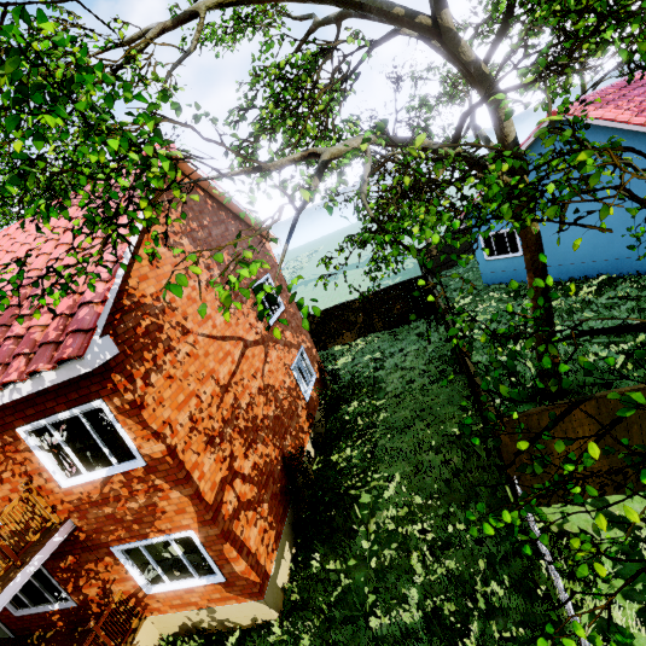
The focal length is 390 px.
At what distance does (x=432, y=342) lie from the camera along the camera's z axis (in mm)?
17361

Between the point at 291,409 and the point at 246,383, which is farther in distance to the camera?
the point at 291,409

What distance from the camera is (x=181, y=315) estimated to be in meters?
8.23

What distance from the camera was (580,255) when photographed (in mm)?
16950

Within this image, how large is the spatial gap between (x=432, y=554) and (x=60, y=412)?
25.1 feet

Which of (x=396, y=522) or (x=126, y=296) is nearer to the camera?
(x=126, y=296)

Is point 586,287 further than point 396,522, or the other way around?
point 586,287

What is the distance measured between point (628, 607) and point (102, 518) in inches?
362

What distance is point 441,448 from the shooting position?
10426 millimetres

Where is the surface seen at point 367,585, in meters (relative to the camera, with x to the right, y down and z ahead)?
(0.91, 5.39, 7.58)

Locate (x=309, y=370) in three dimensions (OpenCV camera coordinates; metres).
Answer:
(-0.52, 1.89, 15.03)

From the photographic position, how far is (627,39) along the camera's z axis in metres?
5.57

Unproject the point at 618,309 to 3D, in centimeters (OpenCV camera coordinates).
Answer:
(1038, -42, 1360)

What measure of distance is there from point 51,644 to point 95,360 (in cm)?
824

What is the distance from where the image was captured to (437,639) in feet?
20.2

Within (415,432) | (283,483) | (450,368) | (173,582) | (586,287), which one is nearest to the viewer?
(173,582)

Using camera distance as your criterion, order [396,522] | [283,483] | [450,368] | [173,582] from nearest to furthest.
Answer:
1. [173,582]
2. [396,522]
3. [283,483]
4. [450,368]

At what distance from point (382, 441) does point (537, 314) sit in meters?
8.22

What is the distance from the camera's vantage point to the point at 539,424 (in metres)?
7.26

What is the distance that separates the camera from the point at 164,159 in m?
3.38

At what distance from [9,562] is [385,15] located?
40.0ft

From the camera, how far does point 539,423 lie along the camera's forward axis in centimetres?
723

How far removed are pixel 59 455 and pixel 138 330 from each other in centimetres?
284
